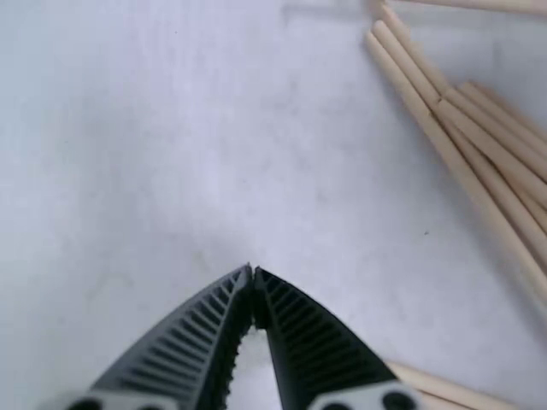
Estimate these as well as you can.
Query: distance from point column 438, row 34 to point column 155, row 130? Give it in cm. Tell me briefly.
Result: Straight-line distance, point column 438, row 34 to point column 155, row 130: 12.4cm.
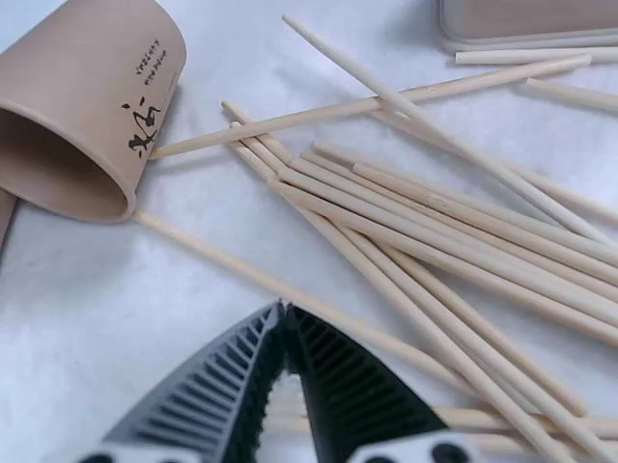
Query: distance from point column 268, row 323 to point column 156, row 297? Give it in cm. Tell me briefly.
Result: Straight-line distance, point column 268, row 323 to point column 156, row 297: 8.0cm.
